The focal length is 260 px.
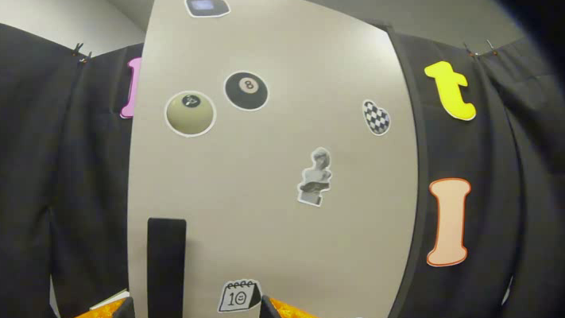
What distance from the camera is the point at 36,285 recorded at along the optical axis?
0.447 m

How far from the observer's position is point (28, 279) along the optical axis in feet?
1.402

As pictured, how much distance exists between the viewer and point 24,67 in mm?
517

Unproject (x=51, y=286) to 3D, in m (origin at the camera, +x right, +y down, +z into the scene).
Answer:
(-0.771, 0.490, 0.520)

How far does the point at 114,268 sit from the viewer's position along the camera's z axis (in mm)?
578

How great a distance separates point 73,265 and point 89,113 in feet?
2.013

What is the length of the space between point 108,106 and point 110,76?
14.9 centimetres

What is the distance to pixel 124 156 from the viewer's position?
0.673 m

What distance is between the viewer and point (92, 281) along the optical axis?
0.558 m

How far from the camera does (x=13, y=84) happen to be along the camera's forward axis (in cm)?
47.9

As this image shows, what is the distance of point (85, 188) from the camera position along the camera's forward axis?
633mm

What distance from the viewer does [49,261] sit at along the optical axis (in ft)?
1.753

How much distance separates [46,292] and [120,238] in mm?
403

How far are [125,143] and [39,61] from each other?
55.4 cm

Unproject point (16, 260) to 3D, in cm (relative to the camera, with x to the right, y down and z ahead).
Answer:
(-78.5, 32.7, 41.2)

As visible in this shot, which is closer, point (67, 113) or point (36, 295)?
point (36, 295)

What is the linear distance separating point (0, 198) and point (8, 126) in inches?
10.68

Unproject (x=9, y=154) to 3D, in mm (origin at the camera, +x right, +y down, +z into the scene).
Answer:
(-808, -68, 467)

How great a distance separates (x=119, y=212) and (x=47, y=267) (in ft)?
1.252
